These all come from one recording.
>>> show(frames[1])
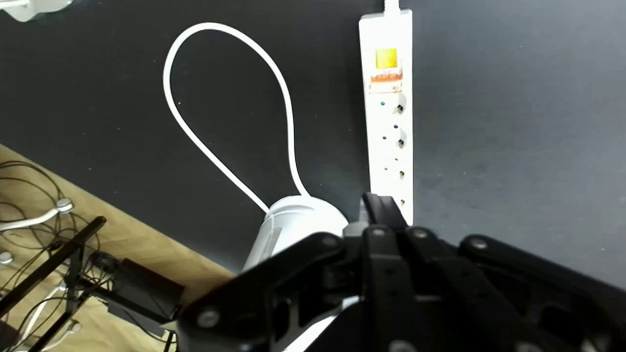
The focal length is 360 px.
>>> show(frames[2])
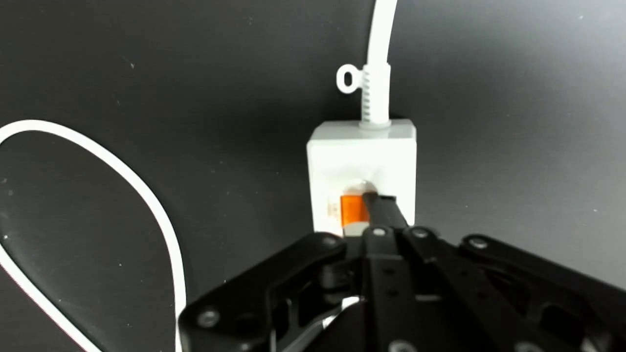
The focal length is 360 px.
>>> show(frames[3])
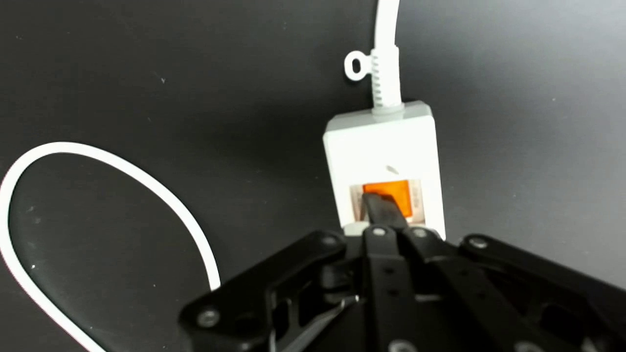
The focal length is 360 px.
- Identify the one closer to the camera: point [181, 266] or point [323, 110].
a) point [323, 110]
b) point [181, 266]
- a) point [323, 110]
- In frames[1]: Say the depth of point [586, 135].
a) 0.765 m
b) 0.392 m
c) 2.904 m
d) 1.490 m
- b) 0.392 m
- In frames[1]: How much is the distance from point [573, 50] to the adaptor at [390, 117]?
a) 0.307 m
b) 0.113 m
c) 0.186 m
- c) 0.186 m
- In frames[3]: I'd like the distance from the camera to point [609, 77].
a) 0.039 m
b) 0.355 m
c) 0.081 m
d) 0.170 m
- d) 0.170 m
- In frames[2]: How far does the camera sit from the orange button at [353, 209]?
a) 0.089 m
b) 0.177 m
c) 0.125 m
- b) 0.177 m
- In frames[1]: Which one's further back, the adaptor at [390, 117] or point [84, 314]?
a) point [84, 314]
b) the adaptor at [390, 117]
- a) point [84, 314]
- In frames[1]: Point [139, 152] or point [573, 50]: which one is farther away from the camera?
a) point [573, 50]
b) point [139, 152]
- b) point [139, 152]
